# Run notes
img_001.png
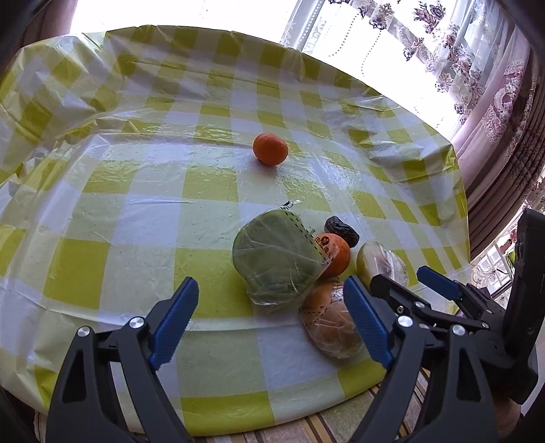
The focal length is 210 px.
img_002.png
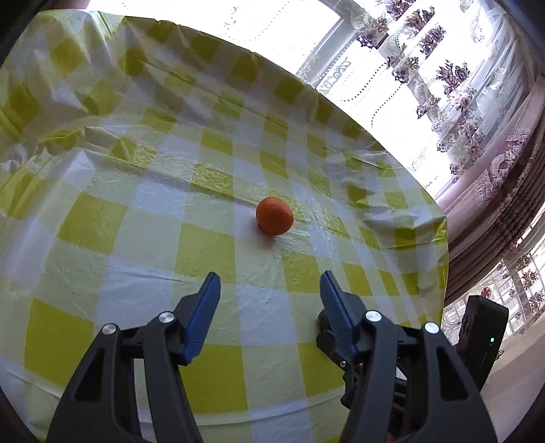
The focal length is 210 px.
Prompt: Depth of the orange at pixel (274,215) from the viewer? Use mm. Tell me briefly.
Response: Around 230 mm.

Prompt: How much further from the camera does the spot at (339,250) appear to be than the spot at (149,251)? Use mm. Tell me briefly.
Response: By about 163 mm.

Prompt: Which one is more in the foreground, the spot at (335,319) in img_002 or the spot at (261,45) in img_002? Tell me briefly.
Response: That's the spot at (335,319) in img_002.

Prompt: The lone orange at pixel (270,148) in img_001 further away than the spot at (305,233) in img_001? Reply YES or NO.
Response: YES

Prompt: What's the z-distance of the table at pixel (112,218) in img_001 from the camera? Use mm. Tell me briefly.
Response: Roughly 144 mm from the viewpoint.

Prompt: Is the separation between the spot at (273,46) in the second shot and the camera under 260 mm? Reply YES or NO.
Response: NO

